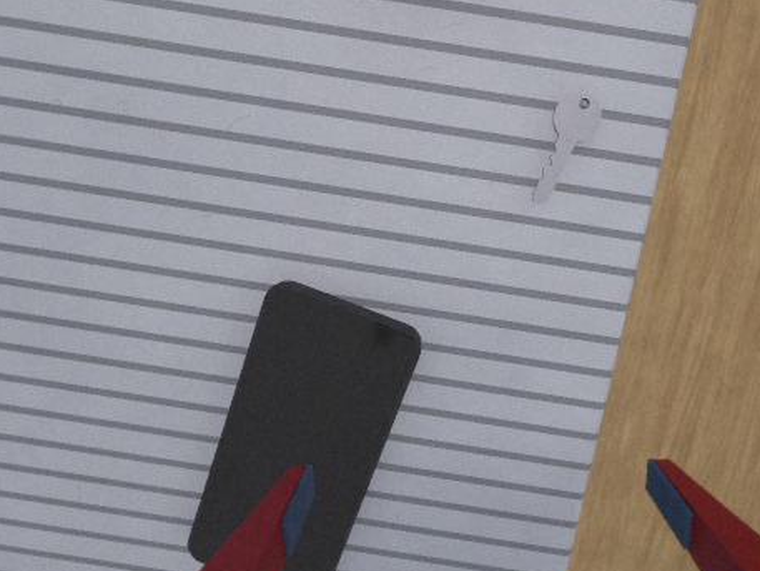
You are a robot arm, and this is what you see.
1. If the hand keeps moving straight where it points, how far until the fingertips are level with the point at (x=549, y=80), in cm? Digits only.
8
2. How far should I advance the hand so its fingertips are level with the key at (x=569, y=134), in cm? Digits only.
8
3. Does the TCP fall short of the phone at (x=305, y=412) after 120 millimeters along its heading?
no
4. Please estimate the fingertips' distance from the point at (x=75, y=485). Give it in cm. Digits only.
21
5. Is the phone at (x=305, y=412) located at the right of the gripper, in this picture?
no
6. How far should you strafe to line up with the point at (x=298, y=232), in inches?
left: 3
